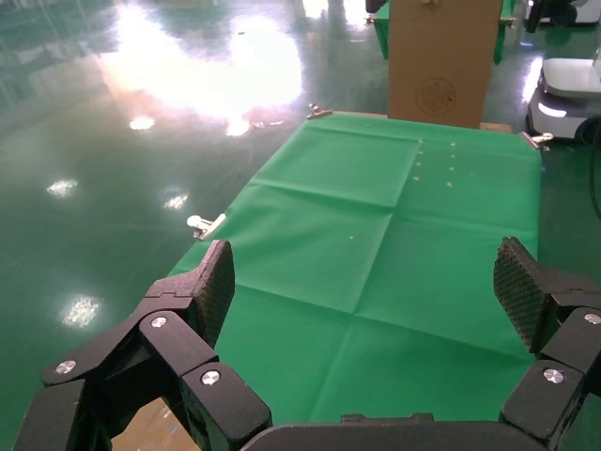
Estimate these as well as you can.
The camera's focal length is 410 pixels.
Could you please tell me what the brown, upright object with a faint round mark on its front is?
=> It is a cardboard box.
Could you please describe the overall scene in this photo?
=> A black two-fingered gripper is open in the foreground, facing a surface covered with a creased green cloth that is held by clips at its edges. The cloth is mostly bare, and a brown cardboard box stands at its far end. Around it is a shiny, dark green floor with bright light reflections.
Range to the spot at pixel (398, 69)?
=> about 1532 mm
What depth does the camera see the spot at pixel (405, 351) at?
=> about 561 mm
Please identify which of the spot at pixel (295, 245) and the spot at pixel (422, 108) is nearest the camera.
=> the spot at pixel (295, 245)
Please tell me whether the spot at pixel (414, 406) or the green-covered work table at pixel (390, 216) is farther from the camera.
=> the green-covered work table at pixel (390, 216)
